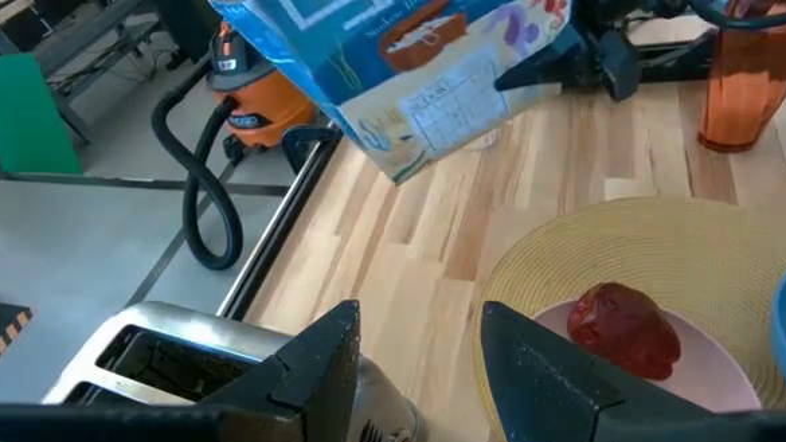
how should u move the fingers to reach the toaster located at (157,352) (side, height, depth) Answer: left by 7.7 inches, down by 5.7 inches and forward by 7.9 inches
